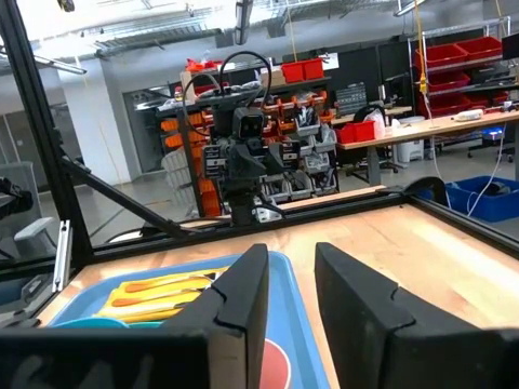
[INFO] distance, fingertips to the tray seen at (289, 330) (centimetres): 33.8
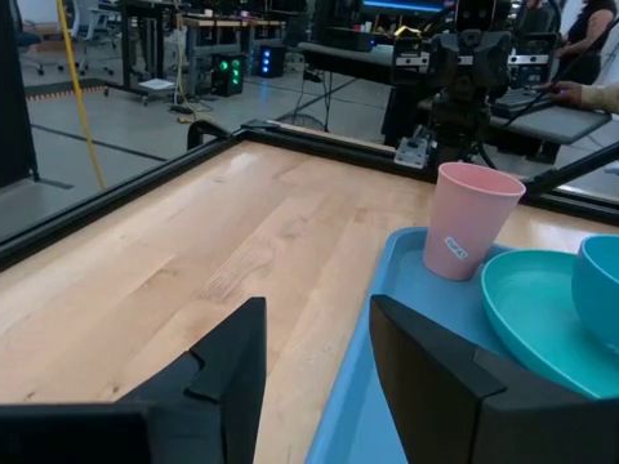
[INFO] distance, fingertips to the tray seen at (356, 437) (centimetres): 19.0
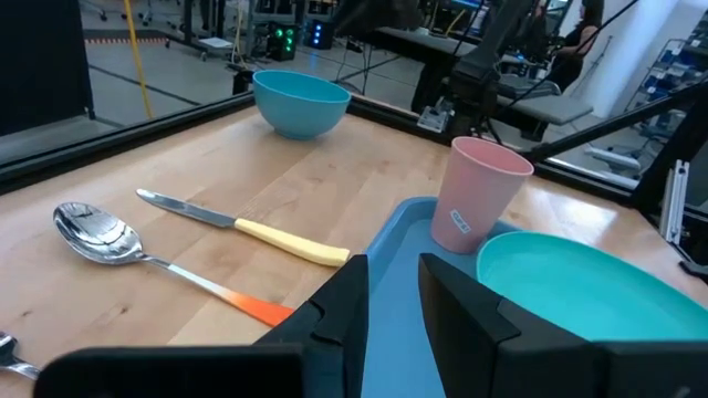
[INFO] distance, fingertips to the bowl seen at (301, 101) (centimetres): 43.0
